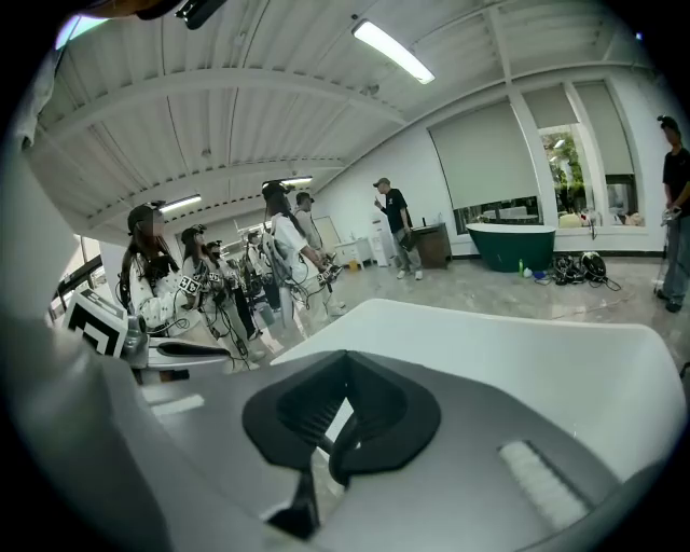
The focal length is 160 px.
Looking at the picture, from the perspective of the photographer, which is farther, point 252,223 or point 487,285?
point 252,223

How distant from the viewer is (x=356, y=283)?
3.186m

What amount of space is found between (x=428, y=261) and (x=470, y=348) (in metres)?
2.310

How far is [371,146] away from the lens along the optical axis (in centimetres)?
286.9

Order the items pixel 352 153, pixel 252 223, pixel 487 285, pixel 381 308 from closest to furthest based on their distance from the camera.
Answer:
pixel 381 308
pixel 487 285
pixel 352 153
pixel 252 223

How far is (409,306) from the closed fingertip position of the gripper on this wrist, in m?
0.809

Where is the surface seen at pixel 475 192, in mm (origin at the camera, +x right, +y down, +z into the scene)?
(2099, -1334, 2152)

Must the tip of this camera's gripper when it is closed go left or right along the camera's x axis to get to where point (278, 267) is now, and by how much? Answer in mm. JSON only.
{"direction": "left", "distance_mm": 534}

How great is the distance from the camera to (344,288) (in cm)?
307.6

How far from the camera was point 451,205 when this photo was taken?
2487 millimetres

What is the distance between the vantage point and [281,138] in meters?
2.032

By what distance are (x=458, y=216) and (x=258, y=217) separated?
15.414 ft

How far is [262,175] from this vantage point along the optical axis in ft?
9.612

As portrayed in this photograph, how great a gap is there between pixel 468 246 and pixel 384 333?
2571 mm

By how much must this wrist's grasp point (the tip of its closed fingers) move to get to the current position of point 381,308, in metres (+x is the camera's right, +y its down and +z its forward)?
(0.196, 0.167, 0.855)

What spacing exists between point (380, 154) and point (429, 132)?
43.83 inches

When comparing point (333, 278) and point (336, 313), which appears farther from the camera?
point (336, 313)

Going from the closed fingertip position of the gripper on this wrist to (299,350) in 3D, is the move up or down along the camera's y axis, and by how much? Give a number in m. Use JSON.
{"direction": "down", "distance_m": 0.334}

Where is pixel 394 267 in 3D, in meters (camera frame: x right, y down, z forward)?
(0.940, -0.097, 3.393)

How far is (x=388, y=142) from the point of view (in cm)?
275.2

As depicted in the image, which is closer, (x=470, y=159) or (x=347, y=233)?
(x=470, y=159)

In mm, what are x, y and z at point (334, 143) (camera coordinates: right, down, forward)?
(-297, -2531, 2713)

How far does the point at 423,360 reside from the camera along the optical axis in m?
0.772

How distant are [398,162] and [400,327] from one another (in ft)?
10.649

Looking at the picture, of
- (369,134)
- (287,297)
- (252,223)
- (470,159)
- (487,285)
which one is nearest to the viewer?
(287,297)

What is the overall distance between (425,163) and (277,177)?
124.45 inches

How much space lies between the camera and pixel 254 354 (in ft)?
5.111
